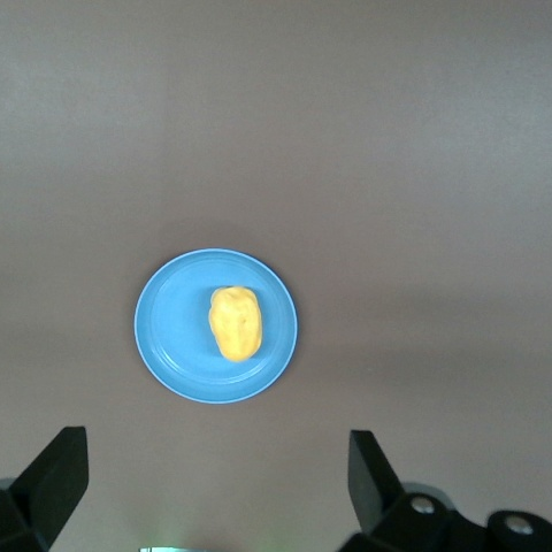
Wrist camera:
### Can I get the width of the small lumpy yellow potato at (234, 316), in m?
Approximately 0.059 metres.

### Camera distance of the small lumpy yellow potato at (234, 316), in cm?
Approximately 50.8 centimetres.

